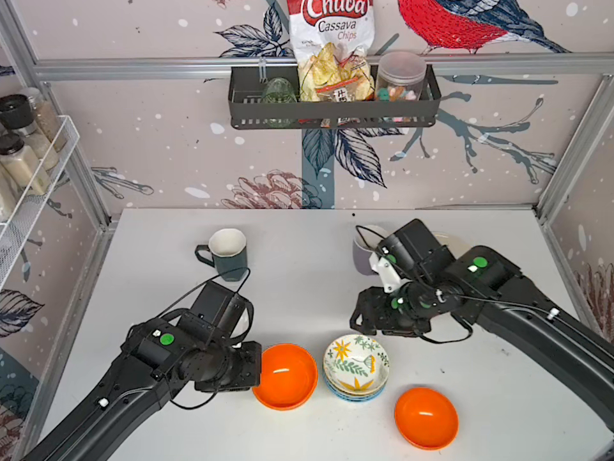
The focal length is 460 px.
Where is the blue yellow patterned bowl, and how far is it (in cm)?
(351, 396), 83.8 cm
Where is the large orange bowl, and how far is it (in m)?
(425, 419), 0.852 m
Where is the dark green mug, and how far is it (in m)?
(229, 248), 1.057 m
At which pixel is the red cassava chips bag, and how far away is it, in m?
(331, 3), 0.804 m
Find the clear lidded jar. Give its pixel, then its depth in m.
(400, 73), 0.830 m
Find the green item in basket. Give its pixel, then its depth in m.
(278, 89), 0.948 m
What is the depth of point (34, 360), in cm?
97.6
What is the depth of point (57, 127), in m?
0.882
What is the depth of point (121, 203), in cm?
124.8
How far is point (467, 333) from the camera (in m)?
0.605
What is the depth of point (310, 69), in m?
0.856
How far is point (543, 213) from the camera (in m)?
1.253
